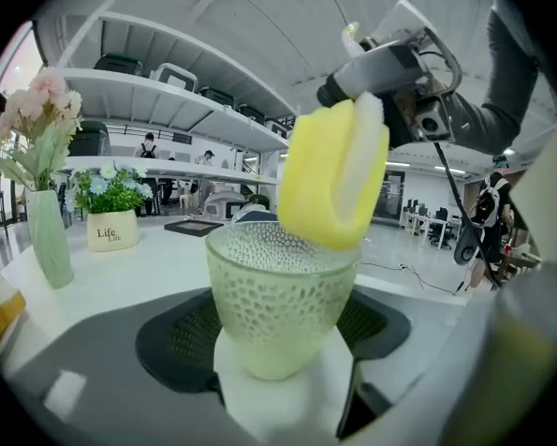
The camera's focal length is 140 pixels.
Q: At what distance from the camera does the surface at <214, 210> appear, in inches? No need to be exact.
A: 44 in.
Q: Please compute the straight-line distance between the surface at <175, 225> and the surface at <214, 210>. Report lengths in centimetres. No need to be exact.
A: 76 cm.
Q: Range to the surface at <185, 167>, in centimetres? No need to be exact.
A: 66 cm.
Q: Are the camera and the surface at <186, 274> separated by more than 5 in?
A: Yes.
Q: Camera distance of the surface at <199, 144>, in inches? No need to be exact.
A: 204 in.
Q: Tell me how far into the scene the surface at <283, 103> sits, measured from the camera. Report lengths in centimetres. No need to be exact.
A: 118 cm.
